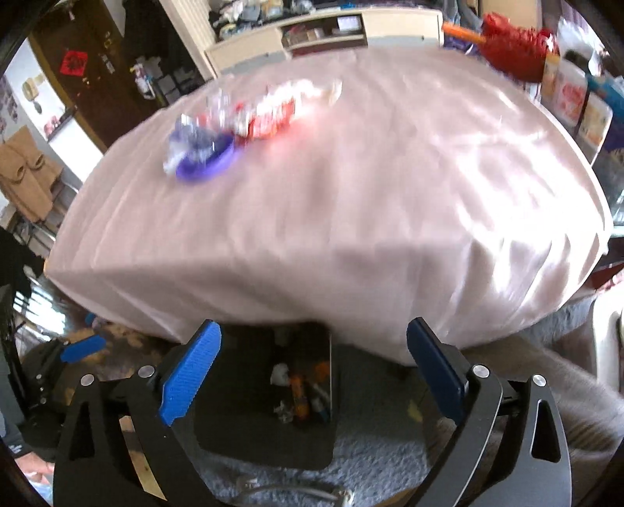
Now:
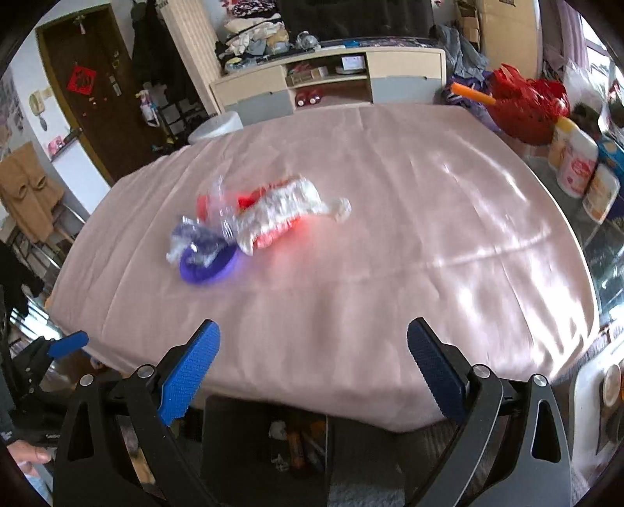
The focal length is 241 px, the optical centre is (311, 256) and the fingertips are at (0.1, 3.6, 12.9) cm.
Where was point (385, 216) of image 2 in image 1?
[379, 109]
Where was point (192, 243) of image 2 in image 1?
[190, 148]
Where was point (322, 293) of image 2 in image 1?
[318, 163]
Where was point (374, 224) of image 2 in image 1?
[368, 115]
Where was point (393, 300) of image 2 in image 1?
[392, 164]
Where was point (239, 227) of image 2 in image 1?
[236, 120]
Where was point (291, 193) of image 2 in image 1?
[286, 84]
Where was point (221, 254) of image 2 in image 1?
[217, 151]
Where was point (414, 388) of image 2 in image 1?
[428, 246]
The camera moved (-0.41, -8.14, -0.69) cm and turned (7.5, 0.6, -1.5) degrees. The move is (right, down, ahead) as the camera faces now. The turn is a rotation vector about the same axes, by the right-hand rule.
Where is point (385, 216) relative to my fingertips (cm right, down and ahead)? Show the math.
Same point in image 1: (379, 109)
Lens distortion: too large to triangulate
Depth by eye ≈ 23.9 cm
Right of the camera ≈ 7.7 cm
Down from the camera ≈ -4.2 cm
Offset = (right, down, depth) - fingertips = (7.7, -4.2, 23.9) - (0.1, 3.6, 12.9) = (7.6, -7.8, 11.0) cm
Is that point where the fingertips would close? no
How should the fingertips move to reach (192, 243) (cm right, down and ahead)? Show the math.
Same point in image 1: (190, 148)
Lens distortion: too large to triangulate
Depth by eye ≈ 23.0 cm
Right of the camera ≈ -12.4 cm
Down from the camera ≈ -1.3 cm
Offset = (right, down, depth) - fingertips = (-12.4, -1.3, 23.0) - (0.1, 3.6, 12.9) = (-12.5, -4.9, 10.1) cm
Is that point where the fingertips would close? no
